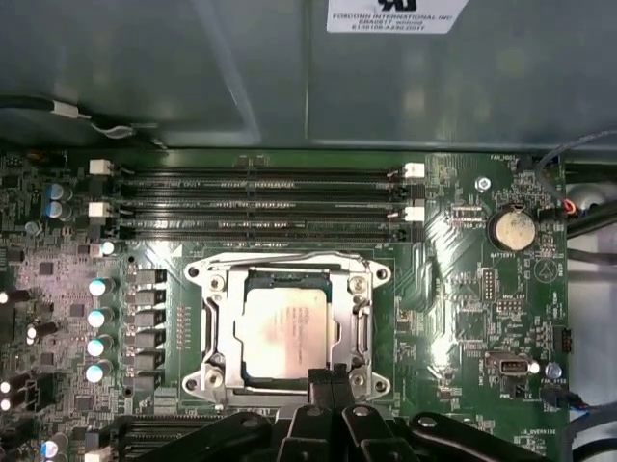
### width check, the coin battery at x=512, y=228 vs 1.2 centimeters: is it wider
yes

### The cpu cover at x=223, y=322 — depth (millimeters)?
I'd estimate 185 millimeters.

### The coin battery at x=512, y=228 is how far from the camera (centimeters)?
Its depth is about 18.9 centimeters.

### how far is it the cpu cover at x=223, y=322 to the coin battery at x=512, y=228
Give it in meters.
~0.150 meters

